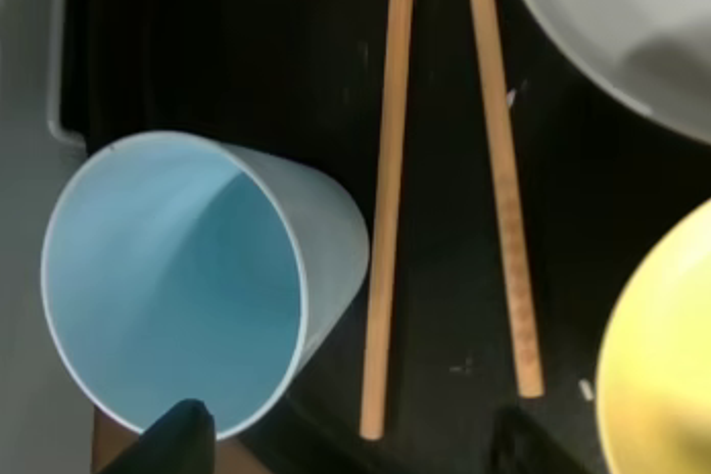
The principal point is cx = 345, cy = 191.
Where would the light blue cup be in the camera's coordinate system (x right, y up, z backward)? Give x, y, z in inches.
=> (-1.8, -0.7, -8.6)
